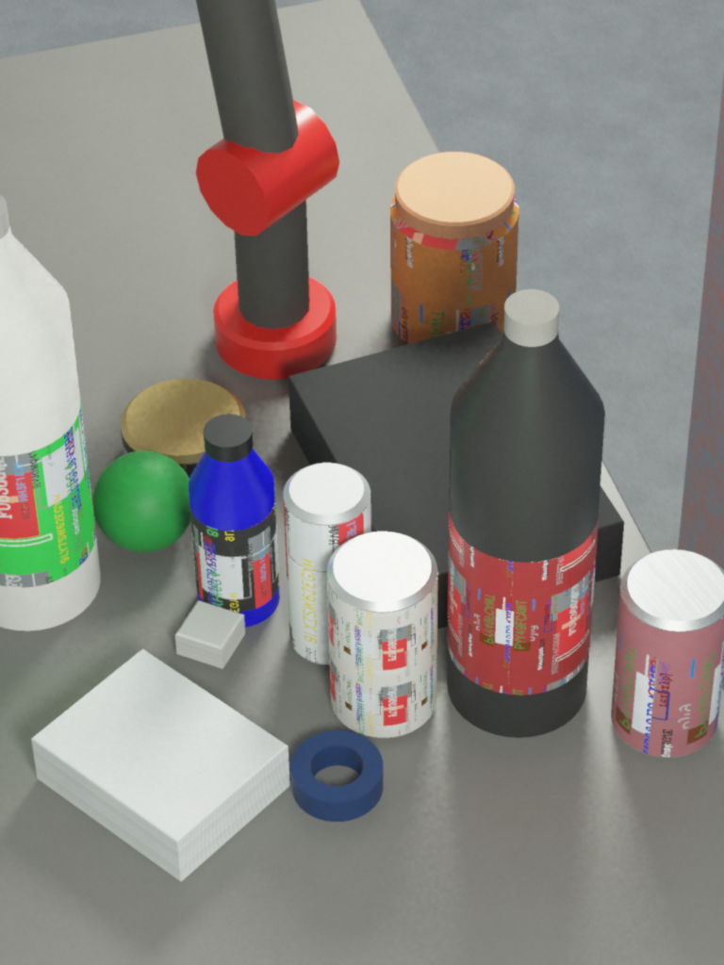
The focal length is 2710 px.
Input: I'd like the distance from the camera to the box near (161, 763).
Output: 1.61 m
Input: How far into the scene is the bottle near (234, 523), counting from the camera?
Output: 1.68 m
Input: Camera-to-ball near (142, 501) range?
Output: 1.75 m
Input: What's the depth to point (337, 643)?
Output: 1.63 m
